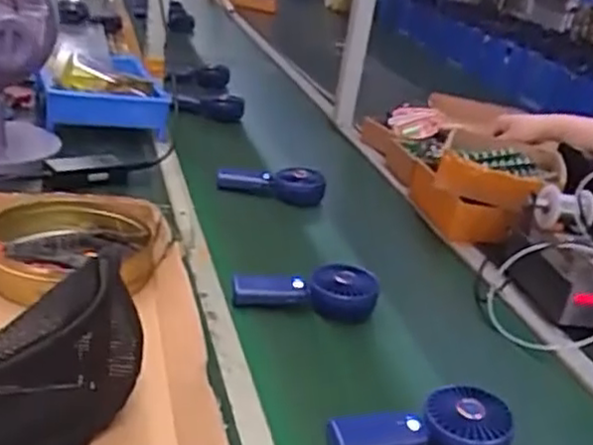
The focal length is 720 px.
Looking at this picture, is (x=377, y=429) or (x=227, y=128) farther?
(x=227, y=128)

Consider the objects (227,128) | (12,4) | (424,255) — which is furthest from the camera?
(227,128)

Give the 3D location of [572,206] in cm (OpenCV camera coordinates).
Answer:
(40.3, -2.4, 103.9)

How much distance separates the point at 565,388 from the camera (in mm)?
827

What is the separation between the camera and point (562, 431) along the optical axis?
773 mm

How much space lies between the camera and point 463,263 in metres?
1.088

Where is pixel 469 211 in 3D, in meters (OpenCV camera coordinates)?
(0.277, -0.018, 1.147)

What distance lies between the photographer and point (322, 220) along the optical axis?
118.7 centimetres

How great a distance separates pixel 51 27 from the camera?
1.160 metres

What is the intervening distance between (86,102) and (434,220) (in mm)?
606

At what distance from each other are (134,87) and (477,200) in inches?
23.47

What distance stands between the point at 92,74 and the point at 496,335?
2.515 ft

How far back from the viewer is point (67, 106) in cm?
119.8

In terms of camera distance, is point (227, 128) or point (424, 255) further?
point (227, 128)

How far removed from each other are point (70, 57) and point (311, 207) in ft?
1.605

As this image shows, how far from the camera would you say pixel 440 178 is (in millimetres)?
1176

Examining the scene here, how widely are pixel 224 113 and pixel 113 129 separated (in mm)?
326

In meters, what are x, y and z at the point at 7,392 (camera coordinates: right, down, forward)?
(-0.225, 0.133, 0.569)

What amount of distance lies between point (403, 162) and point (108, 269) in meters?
0.839

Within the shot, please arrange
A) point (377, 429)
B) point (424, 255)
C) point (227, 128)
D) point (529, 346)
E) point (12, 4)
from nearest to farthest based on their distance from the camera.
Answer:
point (377, 429) < point (529, 346) < point (12, 4) < point (424, 255) < point (227, 128)

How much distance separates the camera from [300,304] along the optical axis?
0.885 metres

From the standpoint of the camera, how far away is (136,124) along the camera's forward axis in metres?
1.252
